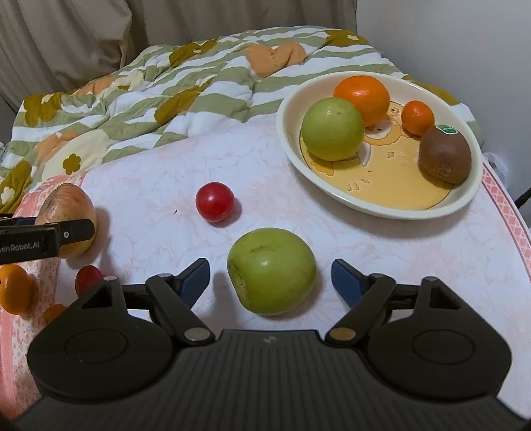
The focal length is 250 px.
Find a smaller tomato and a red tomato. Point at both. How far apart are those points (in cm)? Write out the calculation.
Smaller tomato: at (88, 278), depth: about 15.7 cm
Red tomato: at (215, 202), depth: about 18.4 cm
Offset across the image: about 12.5 cm
Depth offset = 18.4 - 15.7 = 2.7 cm
Total distance = sqrt(offset across the image^2 + depth offset^2) = sqrt(12.5^2 + 2.7^2) = 12.8 cm
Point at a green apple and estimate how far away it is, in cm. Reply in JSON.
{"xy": [332, 129], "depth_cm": 18.0}
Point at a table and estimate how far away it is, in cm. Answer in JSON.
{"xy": [382, 252], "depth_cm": 16.5}
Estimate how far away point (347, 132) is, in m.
0.179
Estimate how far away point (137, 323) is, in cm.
5.6
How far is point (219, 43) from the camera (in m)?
0.868
